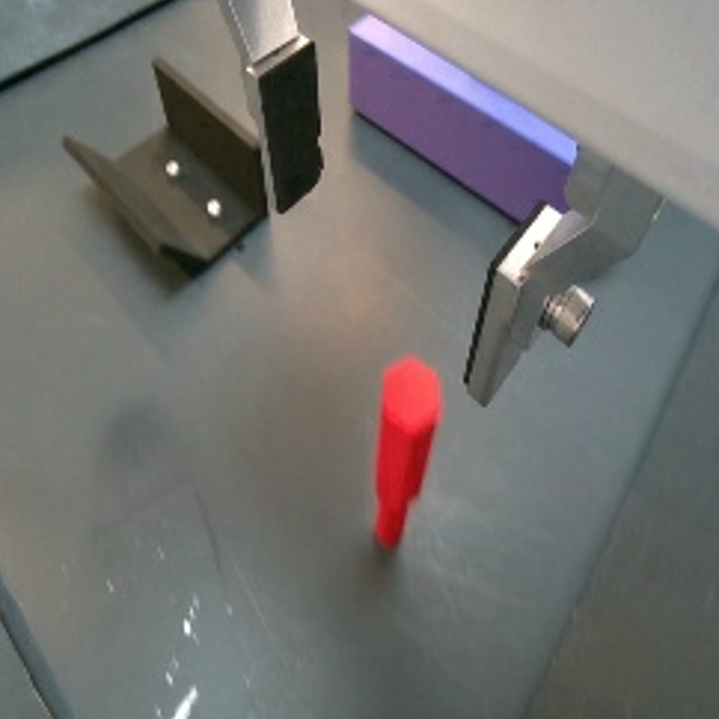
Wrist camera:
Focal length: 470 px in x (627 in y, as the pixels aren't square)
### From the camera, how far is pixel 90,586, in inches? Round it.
9

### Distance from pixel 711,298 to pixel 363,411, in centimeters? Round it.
25

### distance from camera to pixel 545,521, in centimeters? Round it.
25

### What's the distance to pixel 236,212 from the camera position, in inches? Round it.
13

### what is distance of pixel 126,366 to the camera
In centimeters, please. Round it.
29

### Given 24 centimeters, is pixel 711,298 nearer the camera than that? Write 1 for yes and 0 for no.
0

